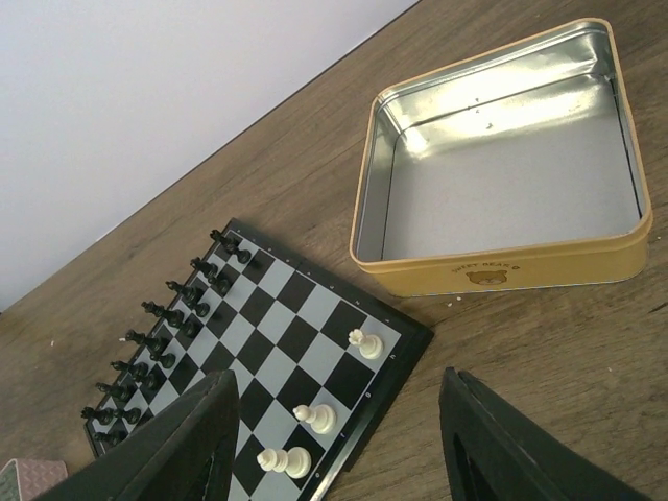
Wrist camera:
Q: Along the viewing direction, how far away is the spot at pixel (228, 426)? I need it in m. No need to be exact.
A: 0.09m
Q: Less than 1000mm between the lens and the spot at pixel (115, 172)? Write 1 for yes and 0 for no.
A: 1
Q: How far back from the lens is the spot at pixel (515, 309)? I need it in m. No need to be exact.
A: 0.28m
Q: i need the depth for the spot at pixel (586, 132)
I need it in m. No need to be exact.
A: 0.31m
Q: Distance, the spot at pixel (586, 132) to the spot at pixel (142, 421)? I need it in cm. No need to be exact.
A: 46cm
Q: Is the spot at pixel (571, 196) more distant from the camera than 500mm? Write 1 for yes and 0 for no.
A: 0
